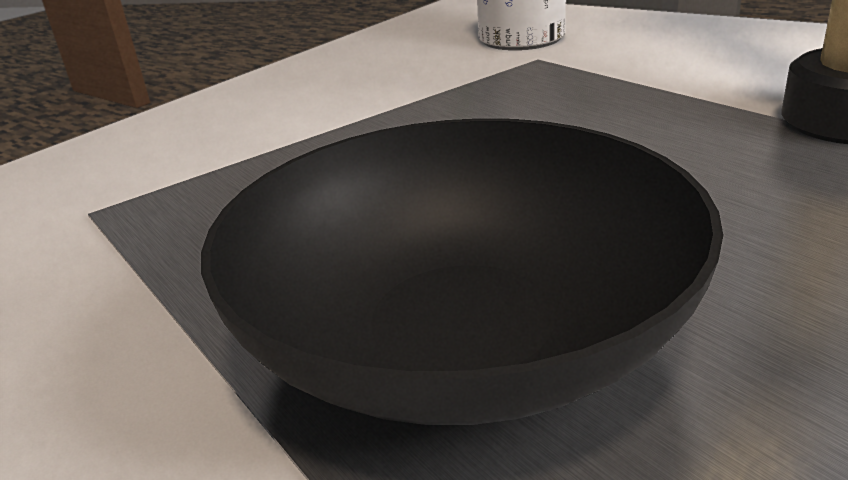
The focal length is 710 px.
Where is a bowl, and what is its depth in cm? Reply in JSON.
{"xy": [463, 267], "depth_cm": 30.2}
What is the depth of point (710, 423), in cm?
22.1
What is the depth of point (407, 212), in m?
0.32
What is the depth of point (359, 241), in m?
0.31
